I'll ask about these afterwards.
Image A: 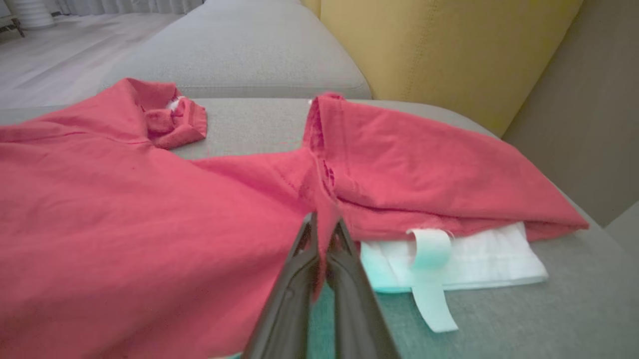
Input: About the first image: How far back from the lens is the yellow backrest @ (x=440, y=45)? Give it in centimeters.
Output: 41.4
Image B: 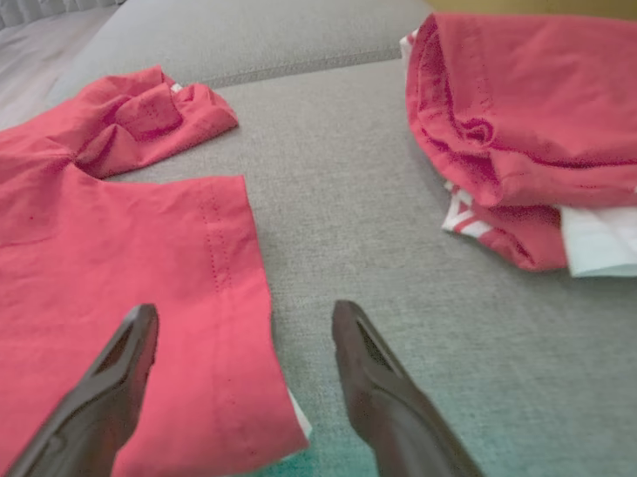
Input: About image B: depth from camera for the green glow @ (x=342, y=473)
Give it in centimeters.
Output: 11.6
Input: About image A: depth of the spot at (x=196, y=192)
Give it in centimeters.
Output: 13.6
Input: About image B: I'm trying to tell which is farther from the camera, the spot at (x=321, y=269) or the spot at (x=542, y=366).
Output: spot at (x=321, y=269)
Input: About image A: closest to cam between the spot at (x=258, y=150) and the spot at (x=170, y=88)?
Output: spot at (x=258, y=150)
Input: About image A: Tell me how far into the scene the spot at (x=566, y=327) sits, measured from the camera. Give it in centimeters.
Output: 13.9
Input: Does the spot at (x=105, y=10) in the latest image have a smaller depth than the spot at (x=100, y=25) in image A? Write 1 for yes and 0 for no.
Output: 0
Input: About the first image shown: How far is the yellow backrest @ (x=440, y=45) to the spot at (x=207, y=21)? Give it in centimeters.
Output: 65.1
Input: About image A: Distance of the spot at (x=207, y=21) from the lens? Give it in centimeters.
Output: 69.6
